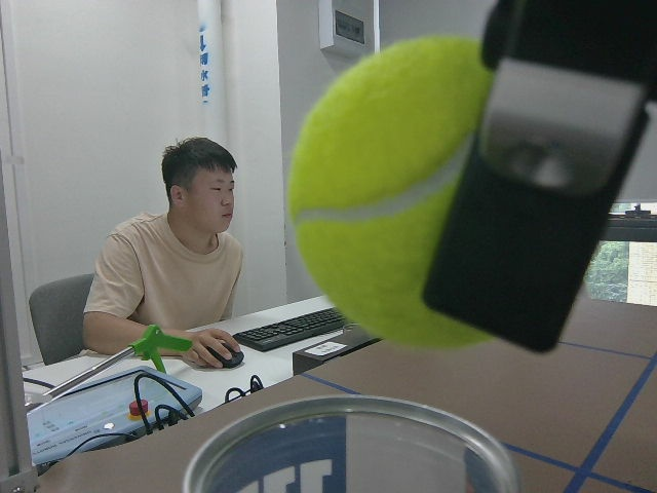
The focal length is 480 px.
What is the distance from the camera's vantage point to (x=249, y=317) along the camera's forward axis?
1.495 metres

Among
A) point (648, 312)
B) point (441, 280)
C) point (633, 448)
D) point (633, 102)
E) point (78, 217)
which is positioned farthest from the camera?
point (78, 217)

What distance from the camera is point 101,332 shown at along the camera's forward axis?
1166 millimetres

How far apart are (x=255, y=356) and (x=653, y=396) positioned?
0.777 metres

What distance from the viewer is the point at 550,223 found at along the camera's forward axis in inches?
4.38

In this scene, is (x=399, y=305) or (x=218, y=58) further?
(x=218, y=58)

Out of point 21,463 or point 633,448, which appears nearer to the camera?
point 21,463

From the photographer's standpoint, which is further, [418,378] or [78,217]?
[78,217]

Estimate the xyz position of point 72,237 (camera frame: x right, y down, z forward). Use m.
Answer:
(-1.214, -0.051, 2.256)

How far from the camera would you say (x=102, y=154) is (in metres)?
2.327

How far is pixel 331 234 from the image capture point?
0.454ft

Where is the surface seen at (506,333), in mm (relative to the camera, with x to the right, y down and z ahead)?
(45, 21, 120)

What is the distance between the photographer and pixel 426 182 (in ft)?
0.412

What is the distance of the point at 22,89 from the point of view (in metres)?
2.074

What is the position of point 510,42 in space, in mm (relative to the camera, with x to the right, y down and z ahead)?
(37, -42, 97)

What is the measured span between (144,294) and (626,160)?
53.34 inches

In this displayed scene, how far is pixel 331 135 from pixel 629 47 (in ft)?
0.232

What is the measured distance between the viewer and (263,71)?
2337 millimetres

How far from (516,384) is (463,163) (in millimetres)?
635

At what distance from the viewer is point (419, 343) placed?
0.148 m

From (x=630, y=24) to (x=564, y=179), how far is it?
0.032m

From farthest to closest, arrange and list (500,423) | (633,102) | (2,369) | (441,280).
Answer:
(500,423) > (2,369) > (441,280) > (633,102)
